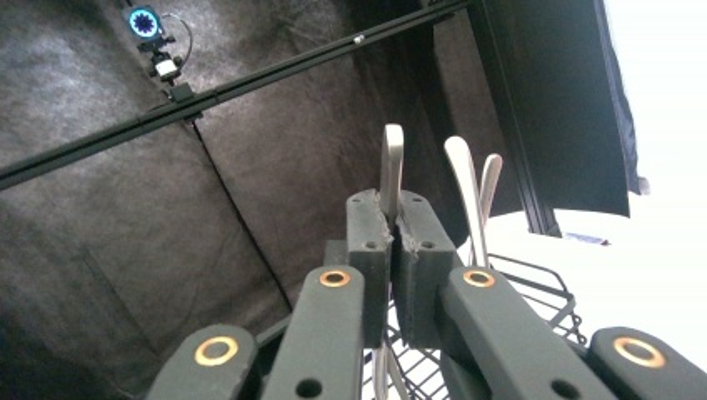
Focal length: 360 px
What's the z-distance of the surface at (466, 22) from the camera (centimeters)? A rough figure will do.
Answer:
128
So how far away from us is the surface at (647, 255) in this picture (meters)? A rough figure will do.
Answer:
0.41
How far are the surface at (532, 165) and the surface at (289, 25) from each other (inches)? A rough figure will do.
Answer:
40
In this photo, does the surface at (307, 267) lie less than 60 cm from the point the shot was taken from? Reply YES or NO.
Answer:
NO.
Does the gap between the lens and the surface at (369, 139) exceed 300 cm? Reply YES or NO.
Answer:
NO.
